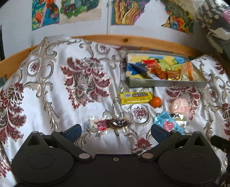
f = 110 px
Between the small orange at (155, 101) and the patterned cloth at (57, 89), how far is it?
roughly 278 millimetres
Between the wooden rail at (129, 41) and the metal tin at (167, 84), how far is it?
roughly 302 millimetres
Does the small orange at (155, 101) fit in 82 millimetres of space side to side?
yes
Find which of the patterned cloth at (57, 89) and the wooden rail at (129, 41) lies farther from the camera.
the wooden rail
Find the distance between the metal tin at (167, 84) and the camera.
roughly 356 millimetres
How far off is the small orange at (155, 101) from whoever took this picture?
roughly 299 millimetres
